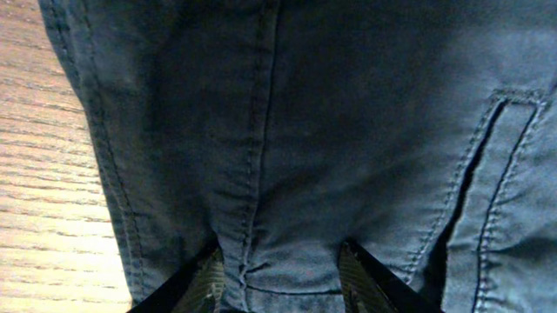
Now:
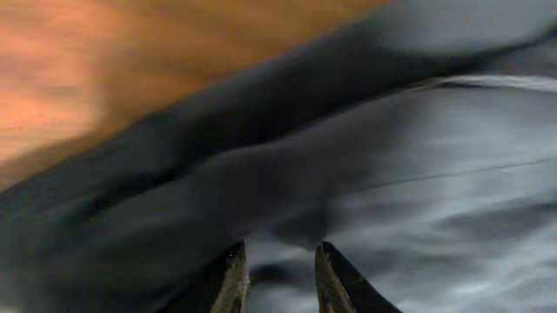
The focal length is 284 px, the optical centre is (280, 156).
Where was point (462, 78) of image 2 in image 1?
out of view
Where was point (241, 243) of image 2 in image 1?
on the gripper
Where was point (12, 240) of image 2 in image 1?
out of view
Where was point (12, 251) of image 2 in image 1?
out of view
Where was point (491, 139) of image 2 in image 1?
out of view
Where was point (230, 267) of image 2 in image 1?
on the gripper
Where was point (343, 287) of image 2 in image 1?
on the gripper
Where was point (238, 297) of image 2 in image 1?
on the gripper
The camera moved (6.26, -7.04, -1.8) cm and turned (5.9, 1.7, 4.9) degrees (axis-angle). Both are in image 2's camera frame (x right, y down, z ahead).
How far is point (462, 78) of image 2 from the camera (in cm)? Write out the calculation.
In image 1: out of view, so can't triangulate
Estimated depth ≈ 8.5 cm
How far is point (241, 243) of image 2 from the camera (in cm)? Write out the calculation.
In image 1: it moves with the camera, so can't triangulate
Estimated depth ≈ 9.3 cm
